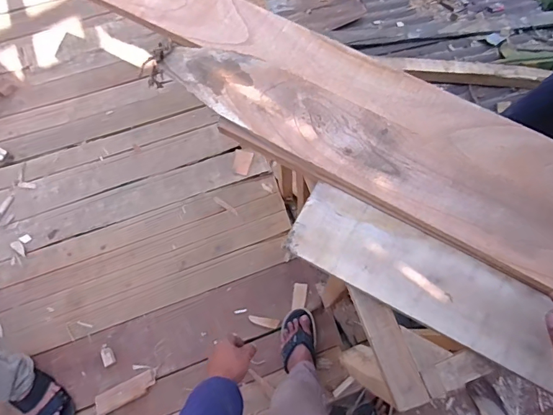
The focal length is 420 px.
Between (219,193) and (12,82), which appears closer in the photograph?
(219,193)

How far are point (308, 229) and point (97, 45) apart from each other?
56.11 inches

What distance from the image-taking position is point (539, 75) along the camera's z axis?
2088mm

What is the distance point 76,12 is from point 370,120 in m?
1.549

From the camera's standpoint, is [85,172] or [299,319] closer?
[299,319]

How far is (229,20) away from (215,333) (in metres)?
0.951

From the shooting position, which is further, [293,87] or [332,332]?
[332,332]

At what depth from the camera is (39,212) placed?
1.526 metres

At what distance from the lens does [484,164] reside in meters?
0.614

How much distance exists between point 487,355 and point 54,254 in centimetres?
136.6

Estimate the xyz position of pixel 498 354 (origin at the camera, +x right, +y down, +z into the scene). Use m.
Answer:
(0.315, 0.207, 0.562)

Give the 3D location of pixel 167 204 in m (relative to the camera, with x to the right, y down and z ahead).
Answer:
(-0.360, -0.010, 1.492)

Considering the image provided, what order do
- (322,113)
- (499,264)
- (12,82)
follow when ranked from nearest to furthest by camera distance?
(499,264) < (322,113) < (12,82)

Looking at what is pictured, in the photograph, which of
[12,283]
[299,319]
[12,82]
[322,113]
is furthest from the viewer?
[12,82]

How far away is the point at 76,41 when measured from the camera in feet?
5.576

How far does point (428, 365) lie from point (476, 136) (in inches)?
14.30

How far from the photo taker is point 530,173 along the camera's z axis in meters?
0.594

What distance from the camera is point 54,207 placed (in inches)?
60.27

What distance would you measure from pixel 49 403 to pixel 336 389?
852mm

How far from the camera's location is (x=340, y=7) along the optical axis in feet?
7.301

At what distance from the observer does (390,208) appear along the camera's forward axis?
607 mm

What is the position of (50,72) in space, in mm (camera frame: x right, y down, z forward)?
(-826, -503, 1668)

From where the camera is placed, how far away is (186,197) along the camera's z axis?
148.4 centimetres
